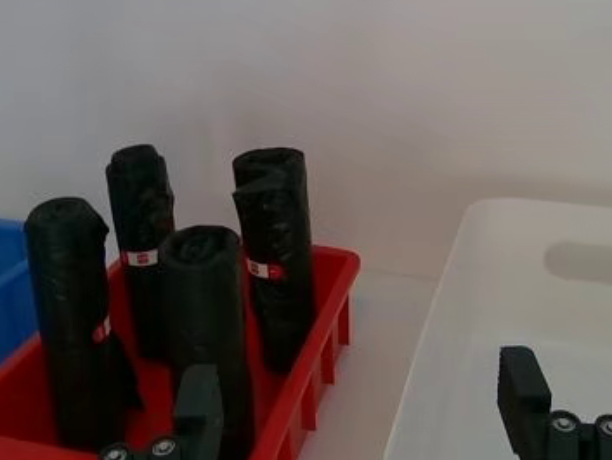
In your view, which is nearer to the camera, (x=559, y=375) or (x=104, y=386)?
(x=104, y=386)

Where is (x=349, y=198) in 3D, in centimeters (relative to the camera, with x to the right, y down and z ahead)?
(3.9, -2.9, 60.8)

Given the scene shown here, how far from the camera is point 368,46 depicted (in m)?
0.538

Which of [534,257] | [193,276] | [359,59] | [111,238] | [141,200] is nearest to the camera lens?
[193,276]

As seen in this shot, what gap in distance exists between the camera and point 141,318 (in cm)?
50.7

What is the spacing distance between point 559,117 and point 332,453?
297mm

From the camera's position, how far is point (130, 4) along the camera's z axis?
592 mm

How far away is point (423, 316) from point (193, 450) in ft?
1.410

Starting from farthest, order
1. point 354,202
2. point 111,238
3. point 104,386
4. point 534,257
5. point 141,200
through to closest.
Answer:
point 111,238 > point 354,202 > point 534,257 > point 141,200 > point 104,386

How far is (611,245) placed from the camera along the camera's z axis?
473 mm

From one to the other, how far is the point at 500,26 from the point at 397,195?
16.8cm

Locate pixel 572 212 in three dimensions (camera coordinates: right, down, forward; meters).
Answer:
(0.190, -0.012, 0.476)

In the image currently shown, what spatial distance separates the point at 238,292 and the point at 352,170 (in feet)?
0.879

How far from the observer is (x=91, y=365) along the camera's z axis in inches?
16.07

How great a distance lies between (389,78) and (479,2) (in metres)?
0.094

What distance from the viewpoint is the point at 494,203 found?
48.6 centimetres

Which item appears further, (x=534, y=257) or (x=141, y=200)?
(x=534, y=257)

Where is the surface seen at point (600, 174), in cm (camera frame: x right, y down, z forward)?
(23.1, -4.3, 52.1)

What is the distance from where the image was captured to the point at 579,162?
52.2cm

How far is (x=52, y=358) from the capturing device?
0.404 m

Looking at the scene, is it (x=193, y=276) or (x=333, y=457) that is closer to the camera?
(x=193, y=276)

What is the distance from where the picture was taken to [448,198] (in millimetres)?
576

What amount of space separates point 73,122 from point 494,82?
0.402 m
